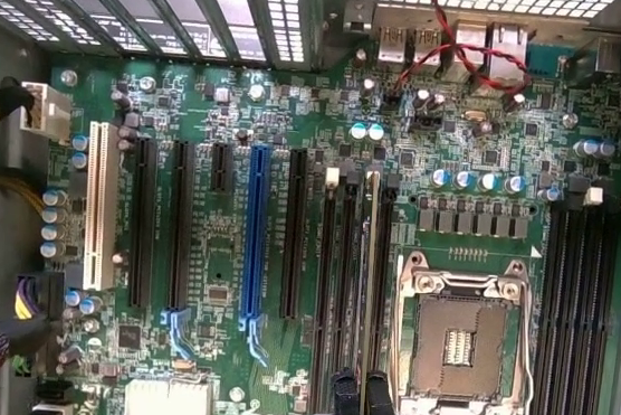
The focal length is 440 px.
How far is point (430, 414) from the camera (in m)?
0.24
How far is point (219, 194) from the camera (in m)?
0.24
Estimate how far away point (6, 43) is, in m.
0.21
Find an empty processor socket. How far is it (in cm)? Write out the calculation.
Pixel: (459, 339)
Edge pixels: (453, 395), (465, 297)
Size in pixels = √((465 − 453)² + (395 − 297)²) = 99 px
Real size ≈ 5.5 cm
Depth = focal length × real size ÷ size in pixels = 440 × 5.5 ÷ 99 = 24.4 cm
